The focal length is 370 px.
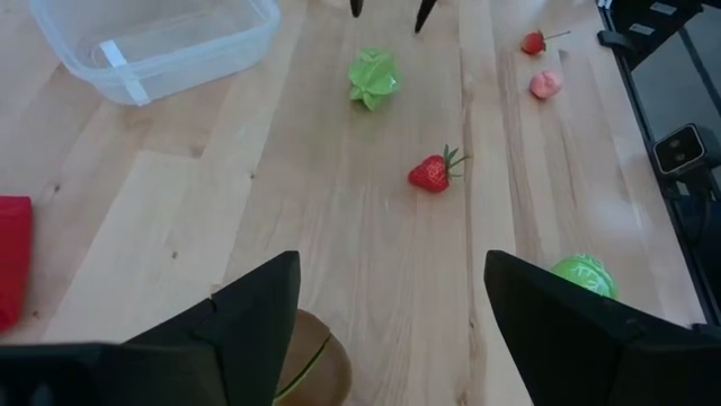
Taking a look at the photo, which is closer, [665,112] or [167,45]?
[167,45]

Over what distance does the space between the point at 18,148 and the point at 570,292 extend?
0.368 m

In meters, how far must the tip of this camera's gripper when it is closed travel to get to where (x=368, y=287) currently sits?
0.174

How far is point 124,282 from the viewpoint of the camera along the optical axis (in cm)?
24.5

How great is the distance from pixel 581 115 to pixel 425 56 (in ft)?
0.653

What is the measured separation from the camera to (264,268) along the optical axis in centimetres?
9.1

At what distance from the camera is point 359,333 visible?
0.261 m

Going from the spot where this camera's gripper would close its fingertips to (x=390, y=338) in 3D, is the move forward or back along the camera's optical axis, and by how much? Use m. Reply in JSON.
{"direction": "forward", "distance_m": 0.154}

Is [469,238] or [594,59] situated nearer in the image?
[469,238]

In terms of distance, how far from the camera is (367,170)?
1.080 ft

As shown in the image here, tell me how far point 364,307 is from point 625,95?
44.8cm

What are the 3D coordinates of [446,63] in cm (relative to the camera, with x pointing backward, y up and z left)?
(-42.3, 16.6, -9.7)

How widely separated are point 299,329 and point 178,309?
0.091 meters

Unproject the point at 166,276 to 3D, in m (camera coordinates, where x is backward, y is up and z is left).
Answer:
(-0.253, -0.049, 0.137)

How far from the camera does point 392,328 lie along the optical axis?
267 mm

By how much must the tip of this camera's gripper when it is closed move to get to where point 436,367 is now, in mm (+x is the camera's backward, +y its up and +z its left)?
(-152, -96, -43)

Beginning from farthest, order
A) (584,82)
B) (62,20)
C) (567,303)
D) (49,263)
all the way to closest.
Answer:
(584,82)
(62,20)
(49,263)
(567,303)

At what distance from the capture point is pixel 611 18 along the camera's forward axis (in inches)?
21.96

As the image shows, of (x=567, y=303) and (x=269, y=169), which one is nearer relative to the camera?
(x=567, y=303)

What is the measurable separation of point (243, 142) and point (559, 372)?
0.296 m

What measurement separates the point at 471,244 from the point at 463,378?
10.8 cm

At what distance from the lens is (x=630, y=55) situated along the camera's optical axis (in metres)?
0.517

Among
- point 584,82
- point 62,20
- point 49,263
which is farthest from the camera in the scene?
point 584,82

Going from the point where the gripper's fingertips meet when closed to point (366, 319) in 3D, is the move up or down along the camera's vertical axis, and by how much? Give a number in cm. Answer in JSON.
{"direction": "down", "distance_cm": 6.4}

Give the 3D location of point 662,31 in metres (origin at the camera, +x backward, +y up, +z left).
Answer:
(-0.688, 0.334, -0.571)

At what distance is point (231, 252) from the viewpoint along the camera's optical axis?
0.886ft

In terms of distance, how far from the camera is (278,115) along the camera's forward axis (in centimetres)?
33.8
